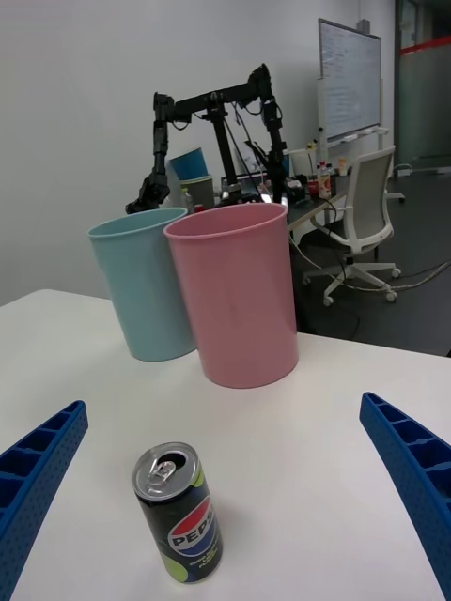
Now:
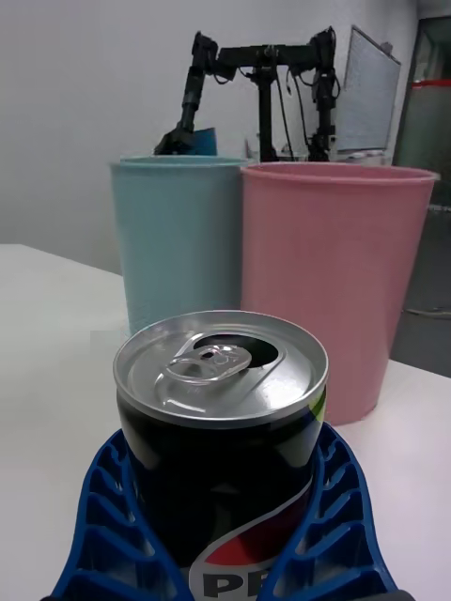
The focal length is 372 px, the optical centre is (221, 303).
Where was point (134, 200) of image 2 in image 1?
[107, 258]
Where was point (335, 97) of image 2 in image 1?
[280, 118]
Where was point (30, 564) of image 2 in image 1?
[70, 482]
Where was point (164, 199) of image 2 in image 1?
[125, 254]
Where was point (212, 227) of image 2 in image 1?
[161, 266]
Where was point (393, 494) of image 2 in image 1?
[286, 422]
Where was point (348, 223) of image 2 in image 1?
[223, 259]
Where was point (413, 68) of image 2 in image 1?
[399, 35]
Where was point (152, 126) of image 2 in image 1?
[144, 158]
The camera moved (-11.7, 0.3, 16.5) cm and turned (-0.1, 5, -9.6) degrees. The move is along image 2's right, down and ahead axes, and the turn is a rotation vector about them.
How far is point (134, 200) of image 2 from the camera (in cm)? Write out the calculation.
Match in image 1: (107, 258)
Lens distortion: small
With the camera's turn undone = (107, 258) rotated by (0.1, -5, 9.6) degrees = (80, 234)
Shift in x = 80 - 134 = -54 px
Pixels from centre = 80 - 221 = -141 px
Depth = (focal length × move right - pixels from centre × move ahead) / shift = (372 × (-11.7) - (-141) × 16.5) / (-54) = (-4352.4 - (-2326.5)) / (-54) = -2025.9 / (-54) = 37.5 cm
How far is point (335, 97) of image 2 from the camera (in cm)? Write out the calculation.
Match in image 1: (280, 118)
Lens distortion: small
With the camera's turn undone = (280, 118) rotated by (0.1, -5, 9.6) degrees = (277, 129)
Shift in x = 277 - 335 = -58 px
Pixels from centre = 277 - 221 = 56 px
Depth = (focal length × move right - pixels from centre × move ahead) / shift = (372 × (-11.7) - 56 × 16.5) / (-58) = (-4352.4 - 924) / (-58) = -5276.4 / (-58) = 91.0 cm
